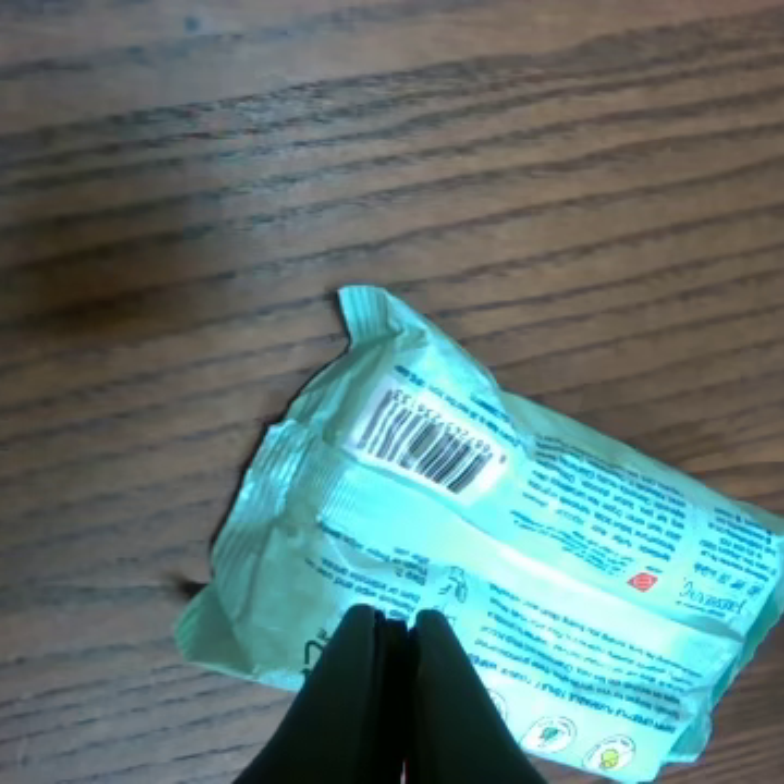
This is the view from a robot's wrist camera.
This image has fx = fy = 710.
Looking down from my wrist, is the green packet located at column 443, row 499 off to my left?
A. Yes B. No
B
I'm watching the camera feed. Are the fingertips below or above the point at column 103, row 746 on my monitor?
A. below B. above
B
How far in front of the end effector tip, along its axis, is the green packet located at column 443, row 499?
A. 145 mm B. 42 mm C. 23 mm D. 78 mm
B
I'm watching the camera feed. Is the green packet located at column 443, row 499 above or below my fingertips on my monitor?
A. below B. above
B
